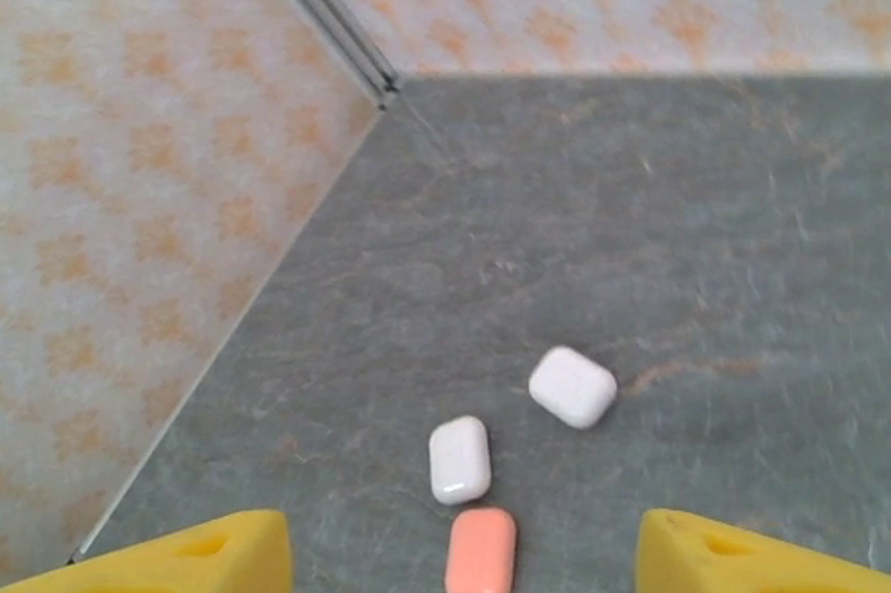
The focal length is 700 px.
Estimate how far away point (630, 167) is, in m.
0.581
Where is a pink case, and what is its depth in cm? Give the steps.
Pixel: (483, 534)
Edges: (449, 555), (513, 561)
Apparent size = √((513 - 449)² + (561 - 555)²) = 64 px
Real size ≈ 4.2 cm
Distance from the camera = focal length · real size / apparent size = 700 · 4.2 / 64 = 45.9 cm
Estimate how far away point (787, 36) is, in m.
0.550
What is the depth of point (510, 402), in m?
0.513
